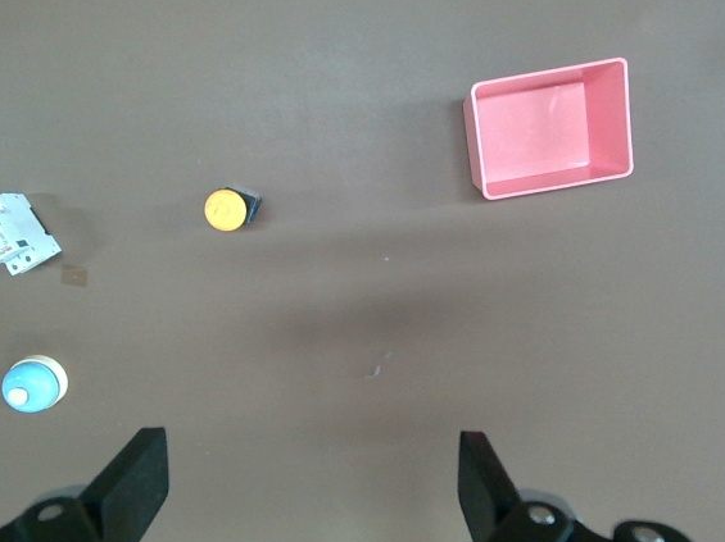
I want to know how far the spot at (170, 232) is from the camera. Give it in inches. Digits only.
21.4
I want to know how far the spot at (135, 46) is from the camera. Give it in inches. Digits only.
19.7
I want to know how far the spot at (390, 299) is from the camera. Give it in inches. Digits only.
22.4
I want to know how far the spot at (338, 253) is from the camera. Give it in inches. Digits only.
21.9
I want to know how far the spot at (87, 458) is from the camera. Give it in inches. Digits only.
23.7
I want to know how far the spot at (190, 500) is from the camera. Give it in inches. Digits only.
24.4
